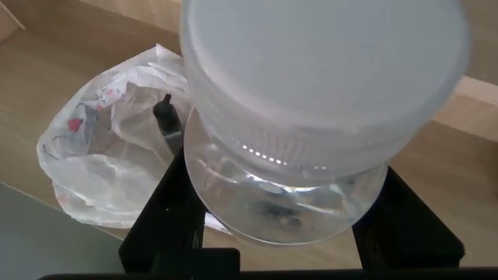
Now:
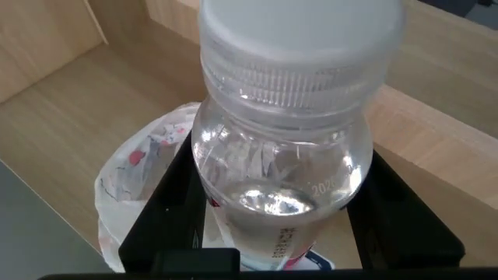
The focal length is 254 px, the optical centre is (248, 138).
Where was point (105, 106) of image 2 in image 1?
[38, 89]
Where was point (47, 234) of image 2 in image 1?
[27, 232]
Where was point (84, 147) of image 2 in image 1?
[26, 128]
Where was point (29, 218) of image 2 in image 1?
[3, 221]
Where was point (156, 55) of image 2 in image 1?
[79, 31]
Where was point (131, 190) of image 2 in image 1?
[77, 152]
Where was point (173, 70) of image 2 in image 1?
[99, 43]
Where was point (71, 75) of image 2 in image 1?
out of view
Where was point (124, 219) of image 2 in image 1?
[72, 173]
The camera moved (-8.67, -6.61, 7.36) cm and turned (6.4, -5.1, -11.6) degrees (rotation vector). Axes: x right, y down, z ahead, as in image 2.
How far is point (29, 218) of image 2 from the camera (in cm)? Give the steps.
Same point in image 1: (3, 221)
Lens distortion: small
With the camera's turn undone = (3, 221) rotated by (-6.4, 5.1, 11.6) degrees = (23, 198)
Disparity in y = 198 − 218 = -20 px
Pixels from centre = 198 − 138 = 60 px
Depth = (focal length × move down − pixels from centre × move ahead) ÷ disparity = (254 × (-6.61) − 60 × 7.36) ÷ (-20) = (-1678.94 − 441.6) ÷ (-20) = -2120.54 ÷ (-20) = 106.0 cm
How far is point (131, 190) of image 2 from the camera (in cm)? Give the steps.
Same point in image 1: (77, 152)
Lens distortion: small
With the camera's turn undone = (77, 152) rotated by (-6.4, 5.1, 11.6) degrees = (105, 148)
Disparity in y = 148 − 190 = -42 px
Pixels from centre = 148 − 138 = 10 px
Depth = (focal length × move down − pixels from centre × move ahead) ÷ disparity = (254 × (-6.61) − 10 × 7.36) ÷ (-42) = (-1678.94 − 73.6) ÷ (-42) = -1752.54 ÷ (-42) = 41.7 cm
